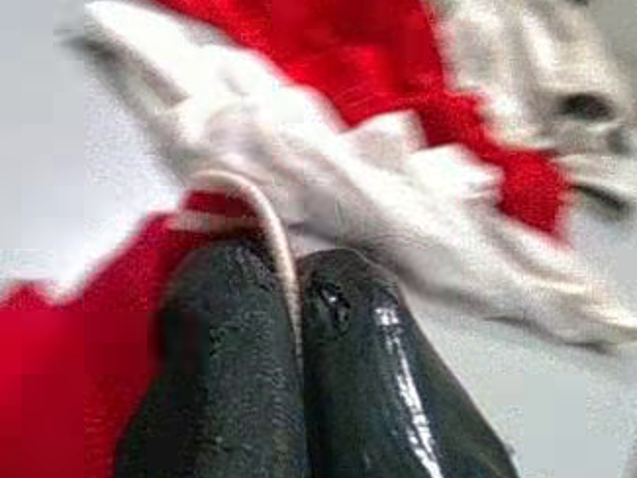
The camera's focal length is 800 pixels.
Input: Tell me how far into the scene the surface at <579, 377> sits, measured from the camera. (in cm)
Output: 54.8 centimetres
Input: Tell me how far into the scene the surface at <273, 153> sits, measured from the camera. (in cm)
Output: 52.3 centimetres
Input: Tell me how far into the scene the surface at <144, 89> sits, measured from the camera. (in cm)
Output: 57.8 centimetres
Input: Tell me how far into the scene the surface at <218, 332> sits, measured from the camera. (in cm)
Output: 6.9 centimetres
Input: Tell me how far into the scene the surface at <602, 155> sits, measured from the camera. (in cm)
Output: 82.6 centimetres
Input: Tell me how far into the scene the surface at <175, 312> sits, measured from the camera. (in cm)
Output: 7.4 centimetres
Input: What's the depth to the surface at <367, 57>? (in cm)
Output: 73.5 centimetres
